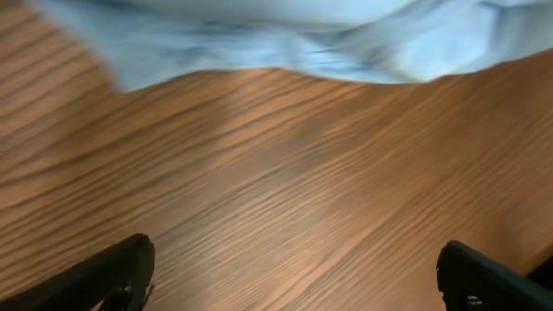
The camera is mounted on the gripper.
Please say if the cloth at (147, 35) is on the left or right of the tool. left
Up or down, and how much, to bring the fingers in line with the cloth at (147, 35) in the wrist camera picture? up 5.4 cm
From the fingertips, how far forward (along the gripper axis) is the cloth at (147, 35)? 9.9 cm
